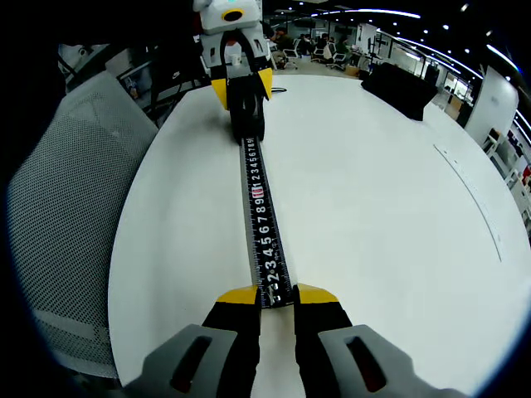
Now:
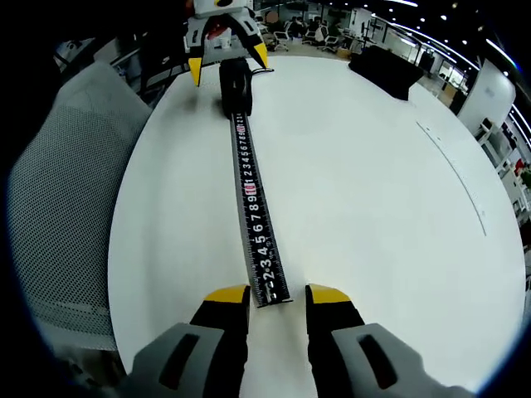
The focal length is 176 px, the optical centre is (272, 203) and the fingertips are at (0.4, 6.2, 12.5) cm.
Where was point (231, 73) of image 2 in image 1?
[240, 93]
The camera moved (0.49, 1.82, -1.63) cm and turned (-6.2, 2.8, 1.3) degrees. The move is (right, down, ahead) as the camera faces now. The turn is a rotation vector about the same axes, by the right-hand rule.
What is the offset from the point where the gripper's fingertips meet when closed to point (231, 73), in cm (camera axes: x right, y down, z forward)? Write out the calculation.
Match in image 1: (240, 93)
Lens distortion: too large to triangulate
Depth by eye ≈ 19.2 cm
Right of the camera ≈ -5.7 cm
Down from the camera ≈ -18.2 cm
From the fingertips = (right, down, depth) - fingertips = (-5.7, -18.2, 19.2) - (0.4, 6.2, 12.5) = (-6.1, -24.4, 6.7) cm
If I closed now, would that point be between the fingertips? no
